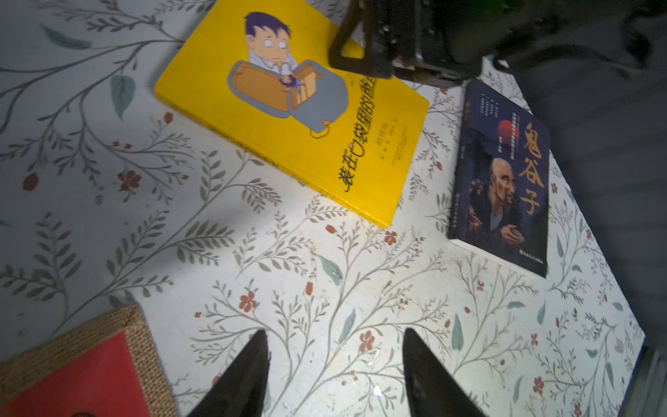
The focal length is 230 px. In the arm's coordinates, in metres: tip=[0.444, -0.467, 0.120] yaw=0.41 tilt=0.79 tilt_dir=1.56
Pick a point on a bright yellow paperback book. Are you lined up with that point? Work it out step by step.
Bright yellow paperback book: at (330, 123)
Spot straight below the gripper: (285, 306)
Offset right in the picture: about 0.031 m
Offset up in the picture: about 0.146 m
Picture right, in the arm's axes = (cos(yaw), sin(yaw)) = (cos(0.41), sin(0.41)) = (0.917, 0.399)
Picture up, in the arm's axes = (-sin(yaw), cos(yaw)) = (-0.399, 0.917)
Move = offset right * picture right + offset up * picture up = 0.031 * (0.917, 0.399) + 0.146 * (-0.399, 0.917) = (-0.030, 0.146) m
New position = tip + move = (0.444, -0.467) + (-0.030, 0.146) = (0.414, -0.321) m
Length of the move = sqrt((-0.030)^2 + 0.146^2) = 0.149 m
Lined up (within 0.02 m)? 0.149 >= 0.02, so no
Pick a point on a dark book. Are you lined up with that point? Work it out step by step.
Dark book: at (499, 218)
Spot straight below the gripper: (285, 306)
Offset right in the picture: about 0.242 m
Offset up in the picture: about 0.079 m
Picture right, in the arm's axes = (cos(yaw), sin(yaw)) = (cos(0.41), sin(0.41)) = (0.917, 0.399)
Picture up, in the arm's axes = (-sin(yaw), cos(yaw)) = (-0.399, 0.917)
Move = offset right * picture right + offset up * picture up = 0.242 * (0.917, 0.399) + 0.079 * (-0.399, 0.917) = (0.190, 0.169) m
New position = tip + move = (0.444, -0.467) + (0.190, 0.169) = (0.634, -0.298) m
Length of the move = sqrt(0.190^2 + 0.169^2) = 0.254 m
Lined up (within 0.02 m)? 0.254 >= 0.02, so no
